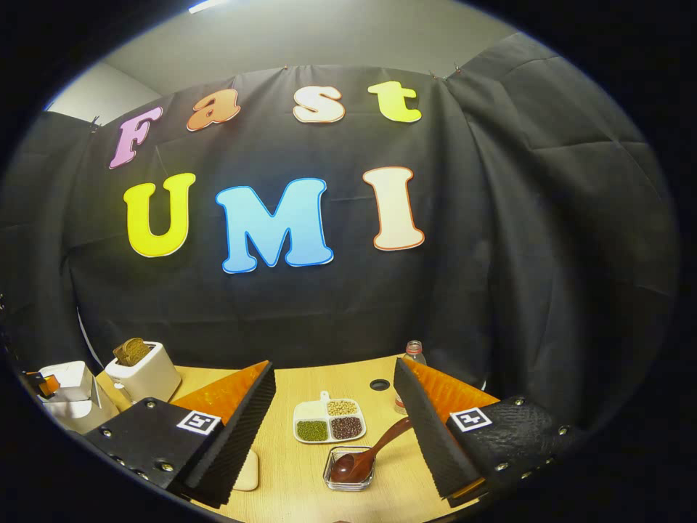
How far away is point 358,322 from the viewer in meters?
0.70

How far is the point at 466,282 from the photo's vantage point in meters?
0.69

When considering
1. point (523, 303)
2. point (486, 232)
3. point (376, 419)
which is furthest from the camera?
point (486, 232)

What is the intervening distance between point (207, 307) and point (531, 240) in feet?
3.43

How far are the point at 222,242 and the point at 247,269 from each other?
4.80 inches

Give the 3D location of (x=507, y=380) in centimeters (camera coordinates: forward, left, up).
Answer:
(54.6, -54.3, -44.2)

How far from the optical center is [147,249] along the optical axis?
0.56 meters

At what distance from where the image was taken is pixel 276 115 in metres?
0.64

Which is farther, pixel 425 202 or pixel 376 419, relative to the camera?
pixel 425 202

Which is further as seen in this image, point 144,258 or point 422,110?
point 422,110

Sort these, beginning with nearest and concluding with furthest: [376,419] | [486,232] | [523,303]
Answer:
[376,419], [523,303], [486,232]

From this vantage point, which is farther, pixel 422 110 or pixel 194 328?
pixel 422 110

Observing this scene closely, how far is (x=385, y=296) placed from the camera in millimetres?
710

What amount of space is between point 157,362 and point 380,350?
68.3cm

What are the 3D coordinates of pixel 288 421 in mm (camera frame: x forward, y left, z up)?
(392, 126, -407)

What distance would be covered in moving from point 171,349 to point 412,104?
4.667 ft

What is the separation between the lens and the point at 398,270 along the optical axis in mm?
713

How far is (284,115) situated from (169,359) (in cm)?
96.1

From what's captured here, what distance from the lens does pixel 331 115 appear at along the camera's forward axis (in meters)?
0.68

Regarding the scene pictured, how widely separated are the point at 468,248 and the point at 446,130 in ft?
1.74

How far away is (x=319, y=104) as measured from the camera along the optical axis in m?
0.67

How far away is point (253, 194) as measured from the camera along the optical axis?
2.090 feet

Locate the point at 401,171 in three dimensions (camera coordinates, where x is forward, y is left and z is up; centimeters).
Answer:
(70.6, -17.8, 33.5)
